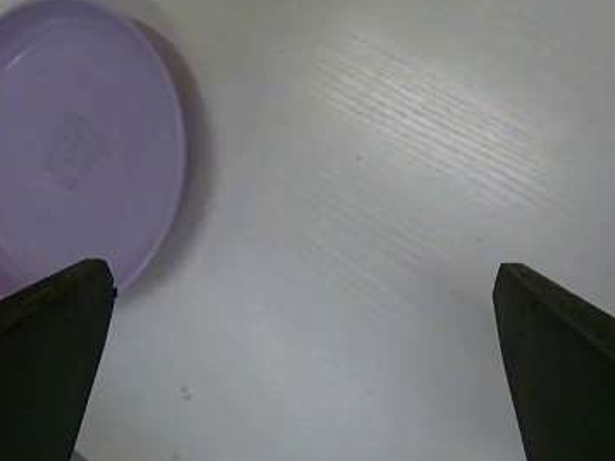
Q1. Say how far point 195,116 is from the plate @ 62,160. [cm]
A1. About 10.5 cm.

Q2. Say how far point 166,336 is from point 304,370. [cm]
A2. About 9.4 cm.

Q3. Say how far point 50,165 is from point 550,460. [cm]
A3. About 40.9 cm.

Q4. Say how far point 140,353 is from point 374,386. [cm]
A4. About 15.4 cm.

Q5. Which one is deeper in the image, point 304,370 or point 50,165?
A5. Point 50,165.

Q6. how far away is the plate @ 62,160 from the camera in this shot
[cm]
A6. About 45.0 cm.

